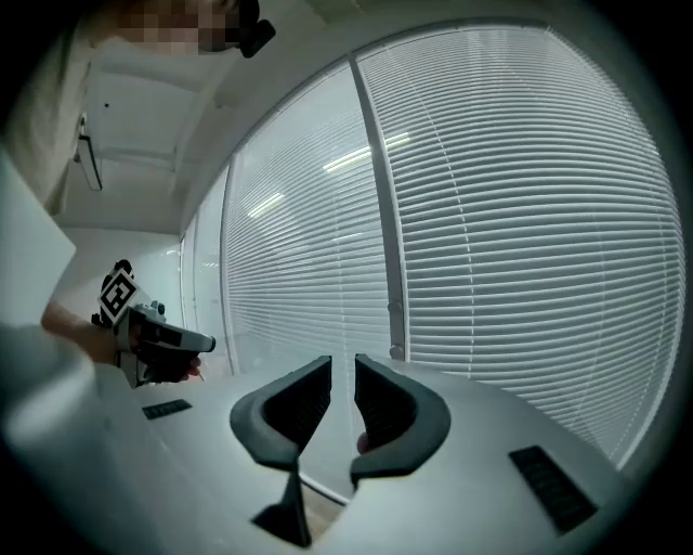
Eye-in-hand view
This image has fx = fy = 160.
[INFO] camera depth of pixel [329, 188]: 51.8 centimeters
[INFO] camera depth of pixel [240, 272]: 84.0 centimeters
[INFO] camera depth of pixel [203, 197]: 152.4 centimeters
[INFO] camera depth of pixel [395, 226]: 39.8 centimeters
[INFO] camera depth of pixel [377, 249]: 43.7 centimeters
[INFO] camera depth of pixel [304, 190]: 57.9 centimeters
